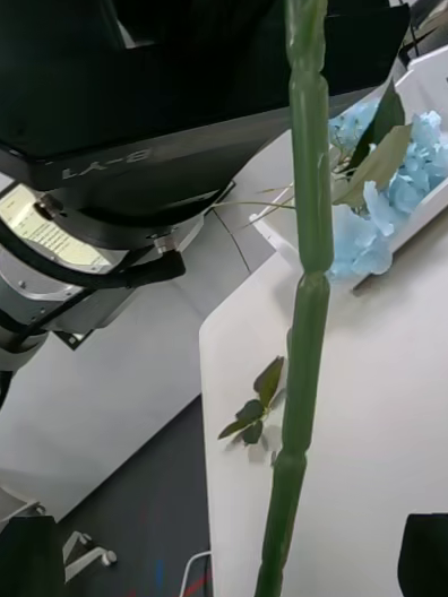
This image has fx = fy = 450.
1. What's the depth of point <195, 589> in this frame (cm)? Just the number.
153.4
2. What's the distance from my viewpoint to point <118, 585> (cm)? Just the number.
190.3
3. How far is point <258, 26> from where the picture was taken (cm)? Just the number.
10.0
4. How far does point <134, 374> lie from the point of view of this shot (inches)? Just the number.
104.6
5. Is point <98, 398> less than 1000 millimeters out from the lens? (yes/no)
No
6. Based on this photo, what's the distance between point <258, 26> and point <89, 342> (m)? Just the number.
2.601
